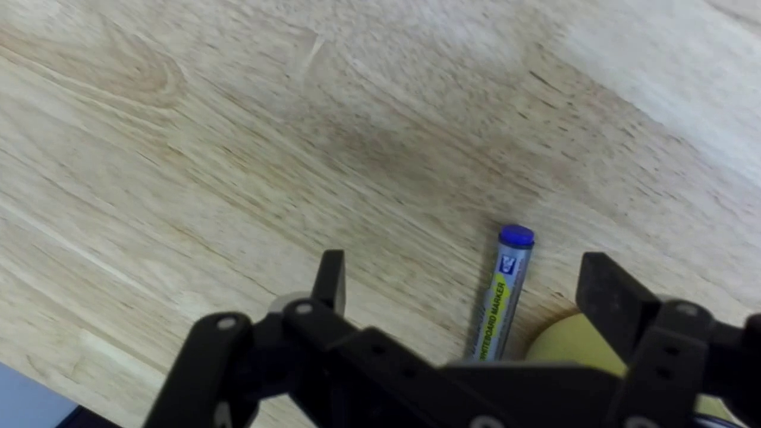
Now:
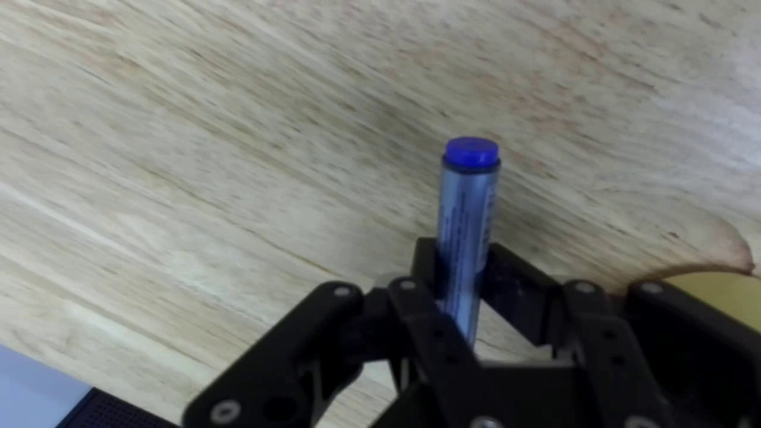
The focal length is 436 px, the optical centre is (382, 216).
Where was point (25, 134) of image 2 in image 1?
[82, 195]
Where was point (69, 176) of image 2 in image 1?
[110, 229]
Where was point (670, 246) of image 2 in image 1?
[557, 302]
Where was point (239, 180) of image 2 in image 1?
[246, 239]
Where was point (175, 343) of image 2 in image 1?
hidden
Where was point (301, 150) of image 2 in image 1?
[296, 220]
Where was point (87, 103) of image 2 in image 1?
[138, 177]
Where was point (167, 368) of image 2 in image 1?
hidden
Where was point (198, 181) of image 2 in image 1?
[214, 238]
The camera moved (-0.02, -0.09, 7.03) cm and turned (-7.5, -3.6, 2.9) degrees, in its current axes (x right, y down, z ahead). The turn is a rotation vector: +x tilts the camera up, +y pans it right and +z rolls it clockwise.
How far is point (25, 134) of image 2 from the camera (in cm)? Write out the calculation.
Same point in image 1: (82, 195)
Lens distortion: small
Without the rotation = (82, 195) rotated by (7.5, 3.6, -2.9) degrees = (115, 153)
Shift in x = 115 − 25 = 90 px
Pixels from centre = 115 − 382 = -267 px
Depth = (focal length × move right − pixels from centre × move ahead) ÷ shift = (436 × (-0.02) − (-267) × 7.03) ÷ 90 = (-8.72 − (-1877.01)) ÷ 90 = 1868.29 ÷ 90 = 20.8 cm
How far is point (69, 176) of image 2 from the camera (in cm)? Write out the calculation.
Same point in image 1: (110, 229)
Lens distortion: small
Without the rotation = (110, 229) rotated by (7.5, 3.6, -2.9) degrees = (146, 185)
Shift in x = 146 − 69 = 77 px
Pixels from centre = 146 − 382 = -236 px
Depth = (focal length × move right − pixels from centre × move ahead) ÷ shift = (436 × (-0.02) − (-236) × 7.03) ÷ 77 = (-8.72 − (-1659.08)) ÷ 77 = 1650.36 ÷ 77 = 21.4 cm
